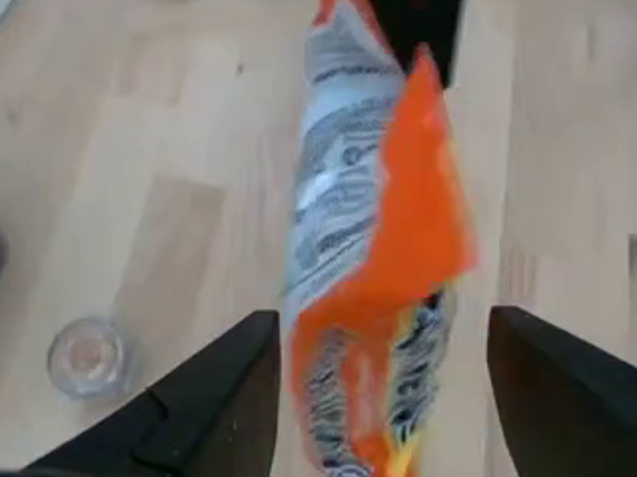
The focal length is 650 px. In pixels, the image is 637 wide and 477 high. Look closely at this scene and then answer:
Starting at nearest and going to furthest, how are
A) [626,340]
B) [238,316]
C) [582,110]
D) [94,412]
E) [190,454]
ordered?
[190,454]
[94,412]
[238,316]
[626,340]
[582,110]

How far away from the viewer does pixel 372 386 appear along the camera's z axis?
11.3 centimetres

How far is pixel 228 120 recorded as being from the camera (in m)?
0.438

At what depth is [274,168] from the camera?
431 millimetres

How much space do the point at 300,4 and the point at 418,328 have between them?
41.9cm

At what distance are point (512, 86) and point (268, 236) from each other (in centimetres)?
22.2

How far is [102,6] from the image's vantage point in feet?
1.488

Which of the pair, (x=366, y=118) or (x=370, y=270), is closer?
(x=370, y=270)

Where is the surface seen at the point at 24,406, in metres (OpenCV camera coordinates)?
(-0.162, 0.092, 0.358)

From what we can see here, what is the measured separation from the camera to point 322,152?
137 mm

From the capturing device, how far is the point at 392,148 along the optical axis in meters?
0.121

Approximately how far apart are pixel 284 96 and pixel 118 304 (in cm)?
18.0

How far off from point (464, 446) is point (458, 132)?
213mm

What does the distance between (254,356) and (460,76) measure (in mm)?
433

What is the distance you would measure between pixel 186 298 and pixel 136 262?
0.038m

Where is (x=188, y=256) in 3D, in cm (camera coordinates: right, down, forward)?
(-8.0, 1.1, 40.1)

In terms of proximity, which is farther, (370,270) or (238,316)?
(238,316)

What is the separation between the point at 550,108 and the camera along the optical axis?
48.2cm

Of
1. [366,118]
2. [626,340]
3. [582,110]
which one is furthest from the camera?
[582,110]

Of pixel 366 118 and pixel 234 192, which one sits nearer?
pixel 366 118

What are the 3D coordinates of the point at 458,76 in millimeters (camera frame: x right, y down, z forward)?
(105, -121, 480)

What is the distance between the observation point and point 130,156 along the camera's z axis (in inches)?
16.46

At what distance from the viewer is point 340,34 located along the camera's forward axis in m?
0.145
